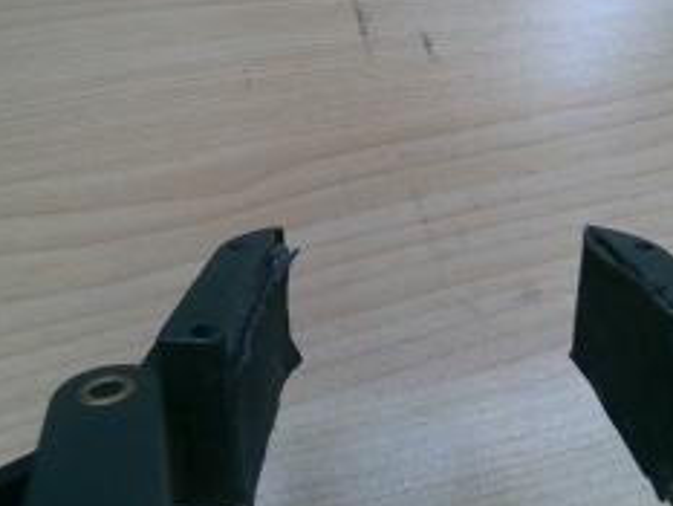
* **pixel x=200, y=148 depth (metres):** 0.196
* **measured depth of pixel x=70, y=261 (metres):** 0.176
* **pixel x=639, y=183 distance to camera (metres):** 0.181
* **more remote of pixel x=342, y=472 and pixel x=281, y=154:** pixel x=281, y=154
